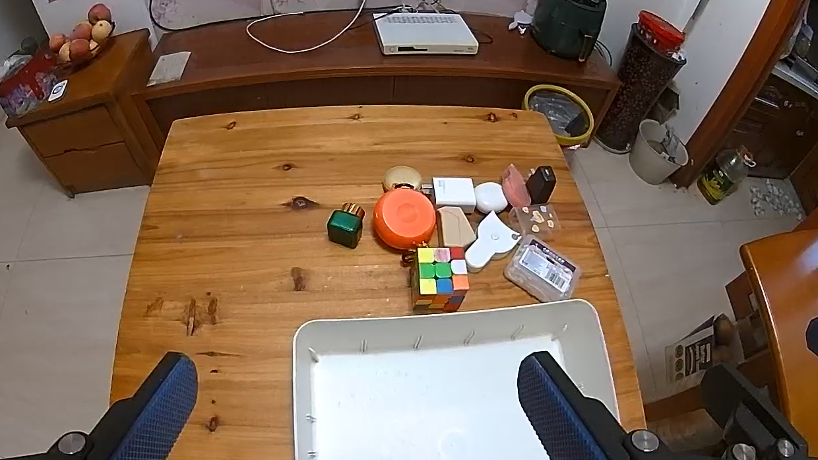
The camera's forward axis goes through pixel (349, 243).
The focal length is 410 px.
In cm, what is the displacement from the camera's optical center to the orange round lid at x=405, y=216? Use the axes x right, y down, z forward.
6.0, -3.1, 47.4
